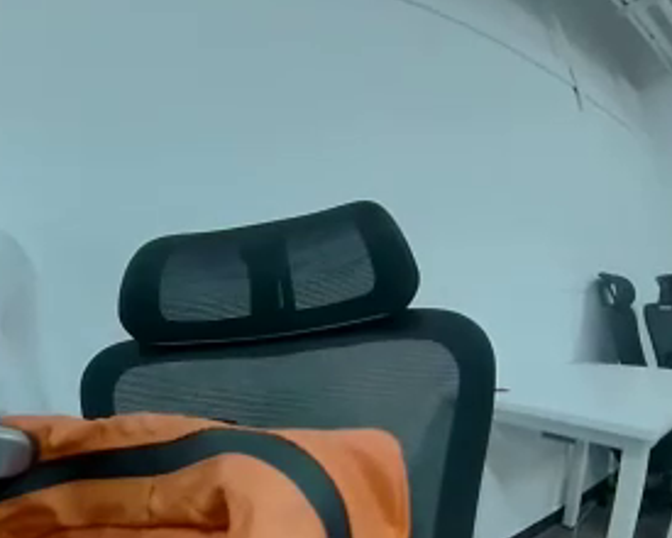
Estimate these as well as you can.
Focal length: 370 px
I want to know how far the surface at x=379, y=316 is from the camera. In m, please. I'd estimate 0.444 m.
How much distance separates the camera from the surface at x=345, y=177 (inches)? The depth is 43.1 in.
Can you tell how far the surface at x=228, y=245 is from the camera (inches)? The surface at x=228, y=245 sits about 20.2 in away.
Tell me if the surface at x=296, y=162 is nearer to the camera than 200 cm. yes
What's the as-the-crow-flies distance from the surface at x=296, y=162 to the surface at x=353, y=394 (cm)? Straight line: 74.5 cm.
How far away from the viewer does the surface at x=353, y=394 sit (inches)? I'd estimate 16.8 in.
